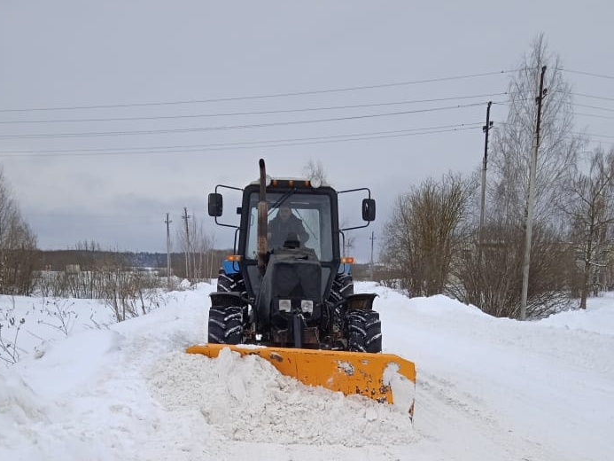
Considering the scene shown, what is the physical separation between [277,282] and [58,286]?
23.0 meters

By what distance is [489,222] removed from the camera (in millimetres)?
15704

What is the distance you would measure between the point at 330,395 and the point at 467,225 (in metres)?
18.5

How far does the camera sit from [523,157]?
1621cm

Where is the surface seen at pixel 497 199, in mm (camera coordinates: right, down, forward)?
(7588, -1214, 17133)

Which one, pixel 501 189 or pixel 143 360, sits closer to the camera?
pixel 143 360

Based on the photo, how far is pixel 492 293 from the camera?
47.6 feet

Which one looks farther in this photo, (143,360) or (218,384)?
(143,360)

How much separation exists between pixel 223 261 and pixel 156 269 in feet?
34.0

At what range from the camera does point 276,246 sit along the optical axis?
531 cm

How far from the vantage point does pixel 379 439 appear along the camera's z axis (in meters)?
2.97

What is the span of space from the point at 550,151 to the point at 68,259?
77.1 ft

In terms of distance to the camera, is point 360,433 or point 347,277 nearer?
point 360,433

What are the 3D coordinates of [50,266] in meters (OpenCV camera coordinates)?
(-15.29, 2.14, 25.63)

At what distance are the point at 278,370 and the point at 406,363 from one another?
1.01m

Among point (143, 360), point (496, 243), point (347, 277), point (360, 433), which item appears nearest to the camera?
point (360, 433)

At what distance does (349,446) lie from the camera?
9.43 feet

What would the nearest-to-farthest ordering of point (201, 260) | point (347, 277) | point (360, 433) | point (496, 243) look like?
point (360, 433)
point (347, 277)
point (496, 243)
point (201, 260)

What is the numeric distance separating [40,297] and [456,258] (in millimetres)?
20890

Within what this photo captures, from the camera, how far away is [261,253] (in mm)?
4582

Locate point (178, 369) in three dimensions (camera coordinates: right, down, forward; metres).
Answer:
(-1.04, 1.12, 3.48)

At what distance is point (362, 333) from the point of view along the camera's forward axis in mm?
4566

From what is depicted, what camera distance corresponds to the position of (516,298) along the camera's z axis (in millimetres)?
14398
